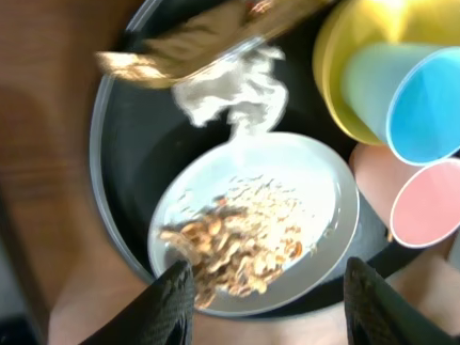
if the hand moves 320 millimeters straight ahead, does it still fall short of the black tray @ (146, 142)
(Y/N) N
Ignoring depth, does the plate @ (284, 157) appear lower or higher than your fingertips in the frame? The plate @ (284, 157) is higher in the frame.
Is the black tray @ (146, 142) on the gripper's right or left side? In this image, the black tray @ (146, 142) sits on the gripper's left.
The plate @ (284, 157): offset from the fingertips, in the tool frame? Using the gripper's own axes, the move from the fingertips to the plate @ (284, 157) is 11 millimeters right, 59 millimeters down and 189 millimeters forward.
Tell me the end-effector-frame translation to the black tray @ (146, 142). In the end effector's own frame, reaching the black tray @ (146, 142) takes a move of 93 millimeters left, 33 millimeters down and 163 millimeters forward.
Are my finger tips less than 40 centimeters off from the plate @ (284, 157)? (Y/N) Y
